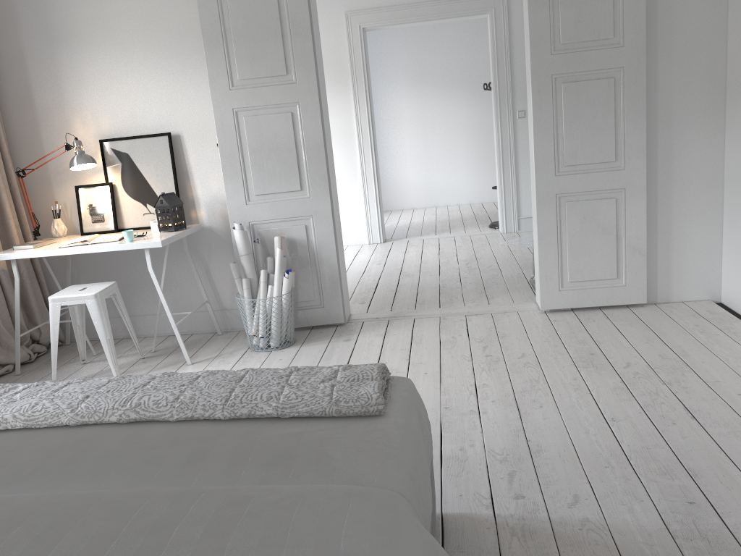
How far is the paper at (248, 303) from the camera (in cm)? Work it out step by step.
Endpoints: (245, 277), (251, 335)
Physical span: about 36.7 cm
Span in the image = sqrt((251 - 245)^2 + (335 - 277)^2) = 58 px
Focal length: about 640 px
Distance = focal length * physical span / span in the image = 640 * 36.7 / 58 = 405.0 cm
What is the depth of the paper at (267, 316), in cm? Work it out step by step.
Endpoints: (268, 285), (262, 348)
Physical span: about 40.4 cm
Span in the image = sqrt((268 - 262)^2 + (348 - 285)^2) = 63 px
Distance = focal length * physical span / span in the image = 640 * 40.4 / 63 = 410.4 cm
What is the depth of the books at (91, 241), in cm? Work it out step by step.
Endpoints: (62, 244), (123, 238)
Physical span: about 38.0 cm
Span in the image = sqrt((123 - 62)^2 + (244 - 238)^2) = 61 px
Distance = focal length * physical span / span in the image = 640 * 38.0 / 61 = 398.7 cm
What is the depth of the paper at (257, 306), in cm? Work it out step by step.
Endpoints: (258, 282), (255, 337)
Physical span: about 35.1 cm
Span in the image = sqrt((258 - 255)^2 + (337 - 282)^2) = 55 px
Distance = focal length * physical span / span in the image = 640 * 35.1 / 55 = 408.4 cm
